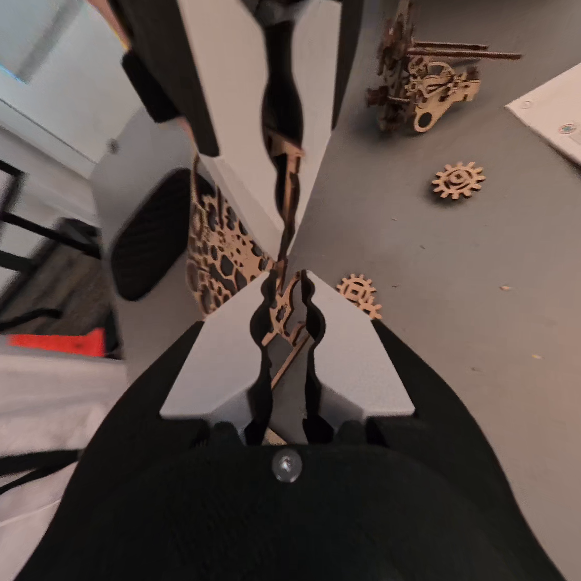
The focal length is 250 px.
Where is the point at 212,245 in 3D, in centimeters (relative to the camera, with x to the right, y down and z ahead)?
(-6.7, -3.9, 21.5)

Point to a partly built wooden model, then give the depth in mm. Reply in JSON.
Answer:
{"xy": [424, 85], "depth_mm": 181}

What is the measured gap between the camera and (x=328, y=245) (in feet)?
0.695

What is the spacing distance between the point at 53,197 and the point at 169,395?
114.07 inches

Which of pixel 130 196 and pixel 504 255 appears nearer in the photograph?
pixel 504 255

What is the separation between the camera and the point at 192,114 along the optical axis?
7.9 cm

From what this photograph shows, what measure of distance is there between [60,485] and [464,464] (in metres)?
0.296

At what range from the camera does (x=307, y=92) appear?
0.099 m

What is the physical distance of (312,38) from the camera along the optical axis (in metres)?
0.091

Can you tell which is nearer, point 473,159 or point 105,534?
point 105,534

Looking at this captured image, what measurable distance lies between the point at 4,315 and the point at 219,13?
359.5cm

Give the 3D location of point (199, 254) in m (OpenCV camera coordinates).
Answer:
(-0.087, -0.035, 0.240)

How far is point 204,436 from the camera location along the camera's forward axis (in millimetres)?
61

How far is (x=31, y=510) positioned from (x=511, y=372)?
13.22 inches

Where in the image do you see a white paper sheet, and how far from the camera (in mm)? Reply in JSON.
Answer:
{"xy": [556, 124], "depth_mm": 160}

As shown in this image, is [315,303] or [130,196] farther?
[130,196]

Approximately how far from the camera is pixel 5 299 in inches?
54.58

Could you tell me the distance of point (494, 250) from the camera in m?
0.154

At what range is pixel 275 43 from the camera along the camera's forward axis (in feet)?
0.295
